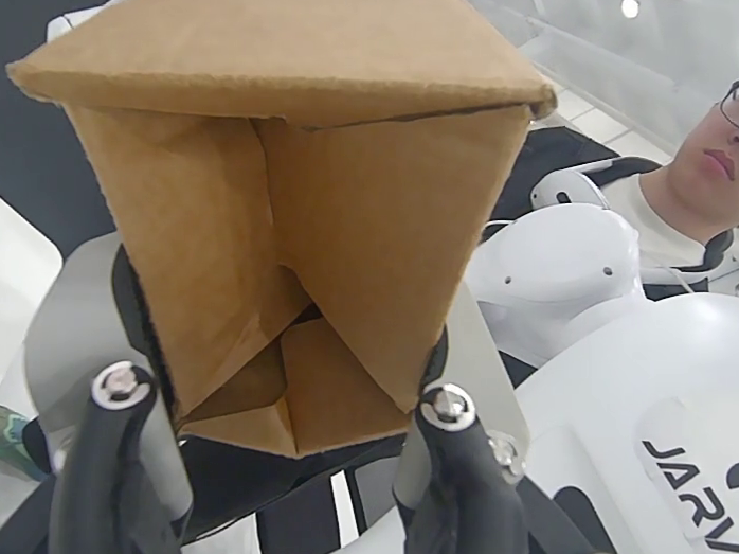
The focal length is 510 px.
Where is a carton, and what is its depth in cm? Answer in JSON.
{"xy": [393, 88], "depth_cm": 6.9}
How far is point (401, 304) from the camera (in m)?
0.104
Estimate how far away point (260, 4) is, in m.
0.094
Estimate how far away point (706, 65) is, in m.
4.841
